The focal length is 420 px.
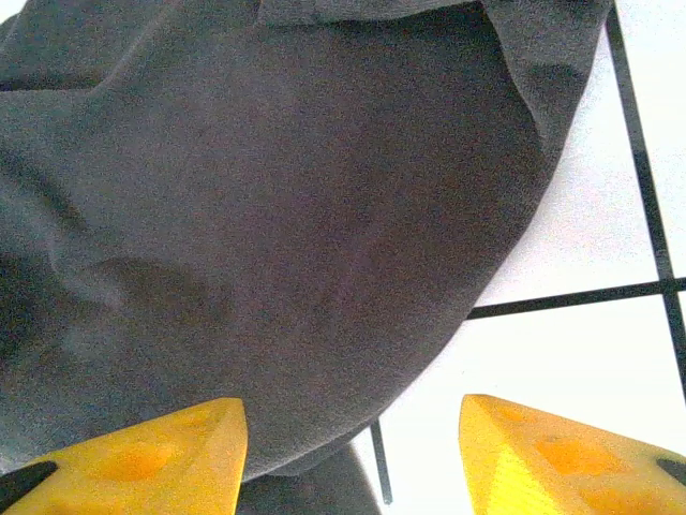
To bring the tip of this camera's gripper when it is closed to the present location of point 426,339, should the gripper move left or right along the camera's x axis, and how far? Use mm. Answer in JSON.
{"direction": "right", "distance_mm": 27}

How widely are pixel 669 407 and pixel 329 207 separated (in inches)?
4.98

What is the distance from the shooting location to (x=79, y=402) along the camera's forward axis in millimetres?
188

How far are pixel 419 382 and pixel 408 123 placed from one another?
0.302ft

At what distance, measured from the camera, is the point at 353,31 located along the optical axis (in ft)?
0.511

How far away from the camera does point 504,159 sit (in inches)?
5.47

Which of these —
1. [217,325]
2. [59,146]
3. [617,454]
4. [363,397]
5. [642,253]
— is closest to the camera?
[617,454]

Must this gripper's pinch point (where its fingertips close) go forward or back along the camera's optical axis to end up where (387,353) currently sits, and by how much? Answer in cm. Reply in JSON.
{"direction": "forward", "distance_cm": 5.8}

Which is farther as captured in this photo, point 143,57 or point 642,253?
point 143,57

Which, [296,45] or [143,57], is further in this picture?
[143,57]

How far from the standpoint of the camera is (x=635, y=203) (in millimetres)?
128

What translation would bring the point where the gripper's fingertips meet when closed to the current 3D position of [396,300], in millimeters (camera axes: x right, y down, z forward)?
(17, -21, 57)

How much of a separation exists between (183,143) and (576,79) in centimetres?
15.1

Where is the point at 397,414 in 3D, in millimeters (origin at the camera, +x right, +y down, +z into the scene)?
(20, 55, 153)

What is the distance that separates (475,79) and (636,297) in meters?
0.086

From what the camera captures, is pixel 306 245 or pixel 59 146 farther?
pixel 59 146

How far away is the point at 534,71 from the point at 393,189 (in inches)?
2.31

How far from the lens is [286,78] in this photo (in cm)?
16.6

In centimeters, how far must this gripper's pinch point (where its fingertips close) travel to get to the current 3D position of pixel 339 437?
7.1

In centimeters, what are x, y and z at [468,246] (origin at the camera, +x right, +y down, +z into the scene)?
(4.3, -0.5, 14.3)

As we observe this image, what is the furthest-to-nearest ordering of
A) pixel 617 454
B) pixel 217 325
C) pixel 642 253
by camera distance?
1. pixel 217 325
2. pixel 642 253
3. pixel 617 454

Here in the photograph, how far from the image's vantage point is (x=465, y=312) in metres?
0.144

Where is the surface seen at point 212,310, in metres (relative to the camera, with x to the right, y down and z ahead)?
(-0.055, 0.020, 0.179)

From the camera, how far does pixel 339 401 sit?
0.156 meters

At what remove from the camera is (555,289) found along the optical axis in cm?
13.6

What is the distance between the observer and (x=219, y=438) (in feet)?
0.251

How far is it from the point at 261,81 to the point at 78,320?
13.8 centimetres
